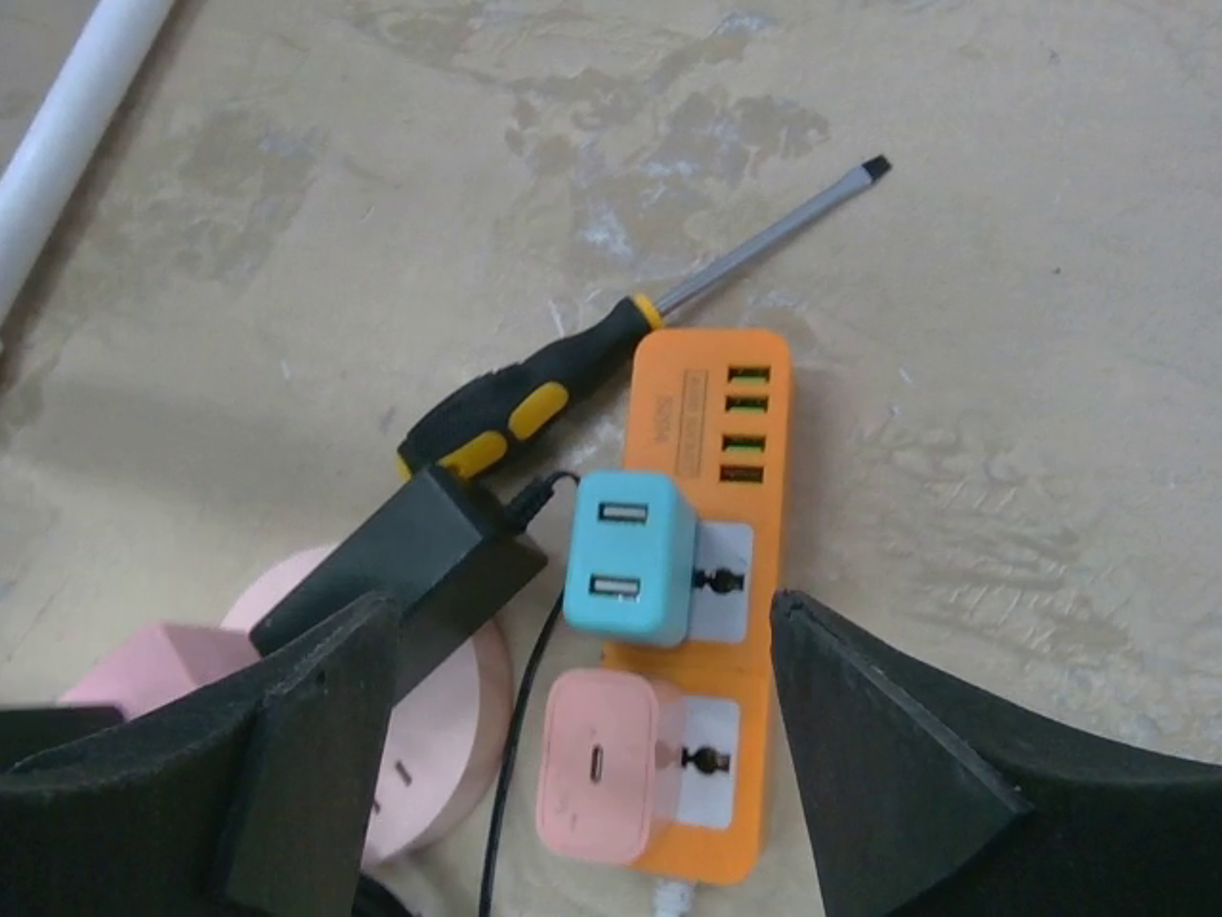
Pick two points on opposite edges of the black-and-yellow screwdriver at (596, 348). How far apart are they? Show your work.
Actual size ≈ 19.6 cm
Edges: (411, 472), (883, 158)
Size in pixels = √((883 - 411)² + (472 - 158)²) = 567 px
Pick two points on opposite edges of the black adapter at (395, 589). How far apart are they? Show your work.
Actual size ≈ 4.4 cm
Edges: (348, 539), (453, 651)
Size in pixels = √((453 - 348)² + (651 - 539)²) = 154 px
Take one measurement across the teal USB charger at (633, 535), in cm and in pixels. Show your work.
Actual size ≈ 4.0 cm
Edges: (623, 639), (639, 473)
Size in pixels = √((639 - 623)² + (639 - 473)²) = 167 px
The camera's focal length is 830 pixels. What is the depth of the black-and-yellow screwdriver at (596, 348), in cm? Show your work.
Depth = focal length · actual size / size in pixels = 830 · 19.6 / 567 = 28.7 cm
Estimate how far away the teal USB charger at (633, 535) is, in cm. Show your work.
Depth = focal length · actual size / size in pixels = 830 · 4.0 / 167 = 19.9 cm
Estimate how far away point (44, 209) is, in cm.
36.7
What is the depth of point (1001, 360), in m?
0.264
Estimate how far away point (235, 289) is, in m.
0.349
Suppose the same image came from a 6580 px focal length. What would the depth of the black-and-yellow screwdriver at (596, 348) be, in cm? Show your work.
Depth = focal length · actual size / size in pixels = 6580 · 19.6 / 567 = 227.5 cm
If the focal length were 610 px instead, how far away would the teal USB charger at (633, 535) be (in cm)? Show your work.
Depth = focal length · actual size / size in pixels = 610 · 4.0 / 167 = 14.6 cm
